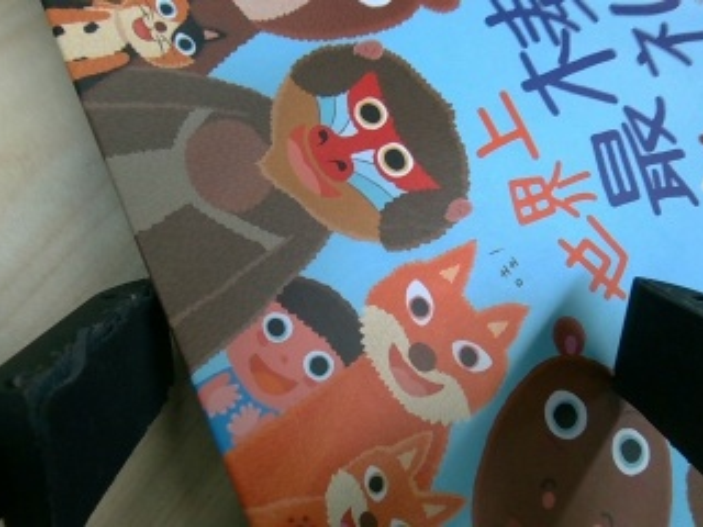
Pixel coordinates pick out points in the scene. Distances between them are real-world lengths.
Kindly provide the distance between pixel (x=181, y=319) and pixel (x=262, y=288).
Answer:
1.4 centimetres
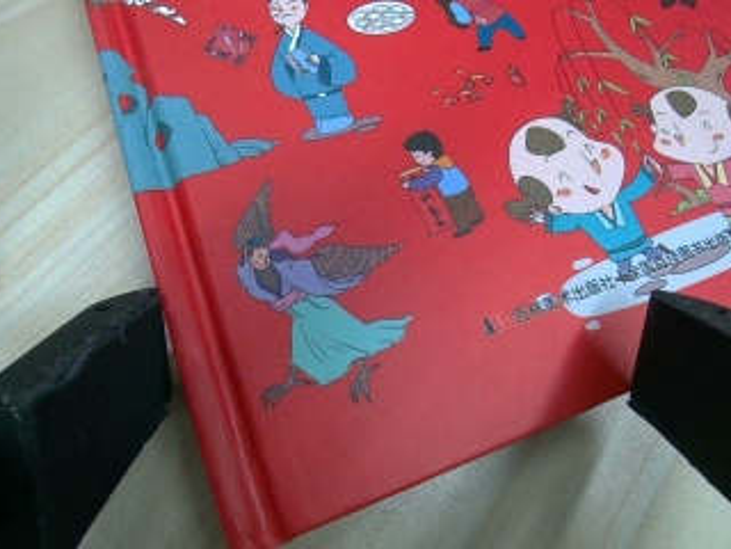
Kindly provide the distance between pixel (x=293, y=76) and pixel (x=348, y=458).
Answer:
7.8 centimetres
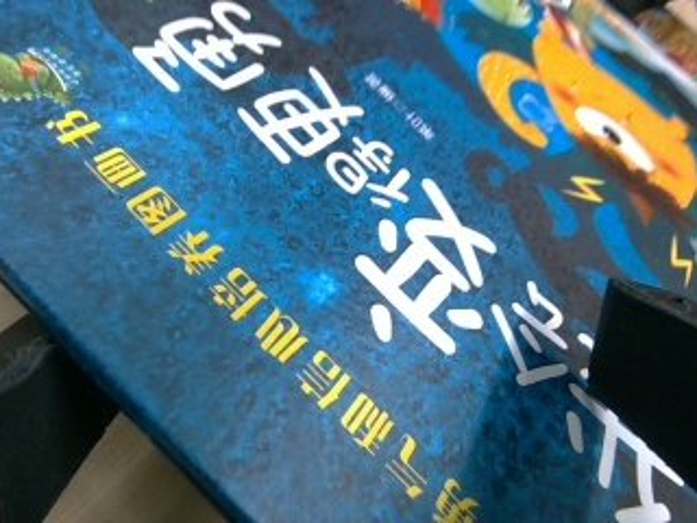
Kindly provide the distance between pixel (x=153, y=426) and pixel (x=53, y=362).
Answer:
1.6 centimetres
